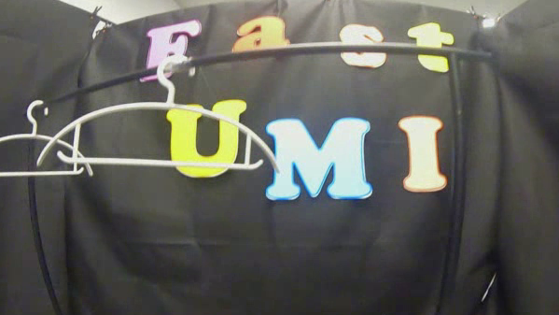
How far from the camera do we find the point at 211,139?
102.2 cm

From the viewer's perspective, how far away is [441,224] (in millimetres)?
925

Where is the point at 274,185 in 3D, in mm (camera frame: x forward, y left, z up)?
(968, 16, -103)

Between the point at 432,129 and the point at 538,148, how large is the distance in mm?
388

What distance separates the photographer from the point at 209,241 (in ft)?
3.158

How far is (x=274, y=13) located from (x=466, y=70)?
0.801m

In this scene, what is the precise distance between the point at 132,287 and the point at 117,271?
9.2cm

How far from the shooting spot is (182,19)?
1.128 metres

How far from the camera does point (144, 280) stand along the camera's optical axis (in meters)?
0.956

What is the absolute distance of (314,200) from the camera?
37.68 inches

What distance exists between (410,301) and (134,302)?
3.521ft

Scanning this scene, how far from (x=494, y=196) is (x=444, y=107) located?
1.371 feet

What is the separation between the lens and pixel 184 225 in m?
0.975

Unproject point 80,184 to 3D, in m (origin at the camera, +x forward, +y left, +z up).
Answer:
(0.998, 0.794, -0.081)

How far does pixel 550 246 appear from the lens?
0.568 metres

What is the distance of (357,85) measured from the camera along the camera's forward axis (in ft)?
3.310

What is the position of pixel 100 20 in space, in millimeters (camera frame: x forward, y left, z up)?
(1154, 901, 826)

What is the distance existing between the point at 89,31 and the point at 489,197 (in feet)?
6.202

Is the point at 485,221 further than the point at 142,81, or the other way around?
the point at 142,81
